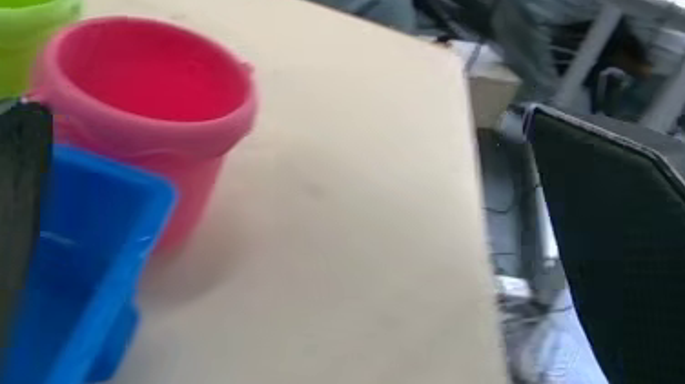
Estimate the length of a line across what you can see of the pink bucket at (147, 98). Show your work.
Actual span ≈ 10.1 cm
Opposite edges: (76, 24), (219, 172)
Span in the image = √((219 - 76)² + (172 - 24)²) = 206 px
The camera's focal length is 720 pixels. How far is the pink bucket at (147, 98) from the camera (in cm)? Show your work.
Depth = focal length × actual span / span in the image = 720 × 10.1 / 206 = 35.3 cm
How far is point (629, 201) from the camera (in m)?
0.078
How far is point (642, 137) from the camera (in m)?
0.082
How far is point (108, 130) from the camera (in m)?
0.308
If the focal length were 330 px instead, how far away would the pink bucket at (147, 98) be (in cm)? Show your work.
Depth = focal length × actual span / span in the image = 330 × 10.1 / 206 = 16.2 cm
